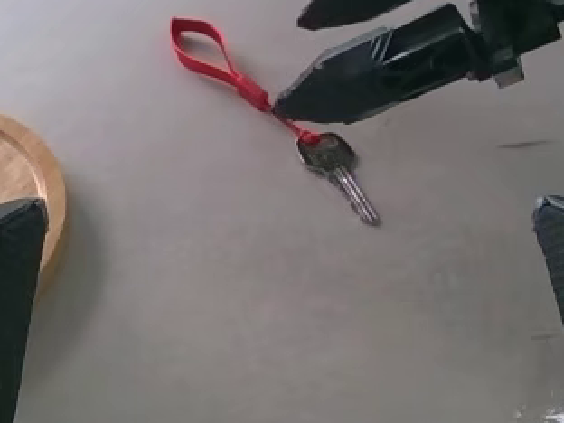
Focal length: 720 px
Q: I want the one farther from the camera, the keychain @ (232, 73) or the spot at (100, 304).
A: I think the keychain @ (232, 73).
Q: How far would I have to move to get from the keychain @ (232, 73) to the spot at (183, 89) in a straight line?
A: It comes to 2.4 centimetres.
Q: In this picture, how far from the camera is the spot at (143, 143)?
A: Approximately 30.5 centimetres.
Q: Estimate the camera's range to the spot at (96, 138).
A: 30.4 centimetres or so.
Q: What's the depth to the spot at (161, 67)?
A: Close to 34.3 centimetres.
